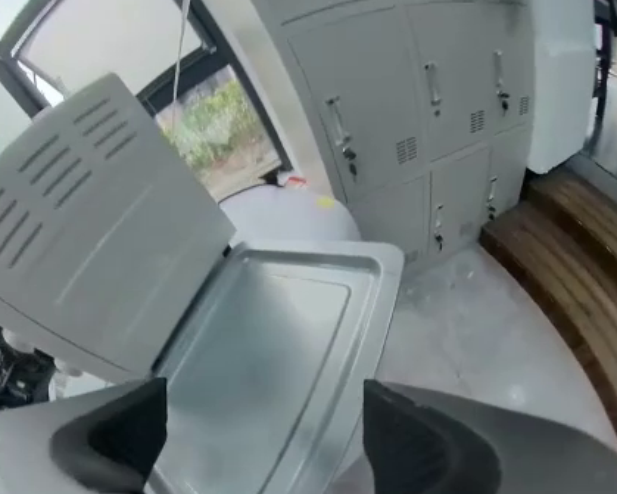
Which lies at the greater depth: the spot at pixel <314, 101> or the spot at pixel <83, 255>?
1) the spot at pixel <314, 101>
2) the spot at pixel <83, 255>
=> 1
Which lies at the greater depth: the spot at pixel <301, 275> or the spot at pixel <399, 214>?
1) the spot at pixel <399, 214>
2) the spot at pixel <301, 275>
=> 1
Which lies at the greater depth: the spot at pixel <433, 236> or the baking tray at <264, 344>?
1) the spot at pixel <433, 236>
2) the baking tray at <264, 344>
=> 1
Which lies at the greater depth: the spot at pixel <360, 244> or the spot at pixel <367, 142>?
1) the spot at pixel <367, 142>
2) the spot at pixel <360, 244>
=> 1
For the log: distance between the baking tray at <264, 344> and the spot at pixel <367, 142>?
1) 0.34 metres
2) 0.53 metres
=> 2
